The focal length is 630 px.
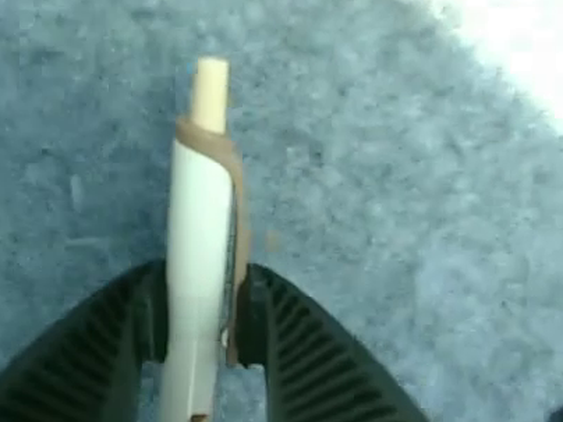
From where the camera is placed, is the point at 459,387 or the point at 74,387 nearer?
the point at 74,387

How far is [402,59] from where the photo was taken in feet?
0.465

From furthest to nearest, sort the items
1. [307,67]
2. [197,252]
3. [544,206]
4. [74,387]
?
[544,206] → [307,67] → [197,252] → [74,387]

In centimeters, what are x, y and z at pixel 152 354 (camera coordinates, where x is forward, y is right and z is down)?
(11.6, -2.4, 2.6)

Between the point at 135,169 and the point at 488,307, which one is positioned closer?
the point at 135,169

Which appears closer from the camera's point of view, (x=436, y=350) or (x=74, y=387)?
(x=74, y=387)

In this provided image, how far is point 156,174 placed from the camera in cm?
15.2

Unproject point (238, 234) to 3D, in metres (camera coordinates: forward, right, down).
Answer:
(0.123, -0.008, 0.005)

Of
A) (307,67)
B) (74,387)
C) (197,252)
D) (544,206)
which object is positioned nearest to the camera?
(74,387)

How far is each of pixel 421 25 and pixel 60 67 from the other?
82mm

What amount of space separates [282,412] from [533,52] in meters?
0.100

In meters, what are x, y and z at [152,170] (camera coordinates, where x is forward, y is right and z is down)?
(0.151, -0.031, -0.010)

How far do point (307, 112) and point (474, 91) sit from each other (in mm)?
38

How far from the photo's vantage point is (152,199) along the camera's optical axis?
0.509 feet

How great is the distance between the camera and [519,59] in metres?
0.144

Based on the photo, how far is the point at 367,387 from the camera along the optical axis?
0.094m

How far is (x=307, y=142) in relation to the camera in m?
0.150

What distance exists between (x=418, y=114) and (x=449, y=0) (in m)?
0.026

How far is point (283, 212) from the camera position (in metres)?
0.158

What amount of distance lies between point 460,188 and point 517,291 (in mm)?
35

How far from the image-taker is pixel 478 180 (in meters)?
0.157

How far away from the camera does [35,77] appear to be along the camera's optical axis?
5.48 inches

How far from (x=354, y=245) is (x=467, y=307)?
36 mm
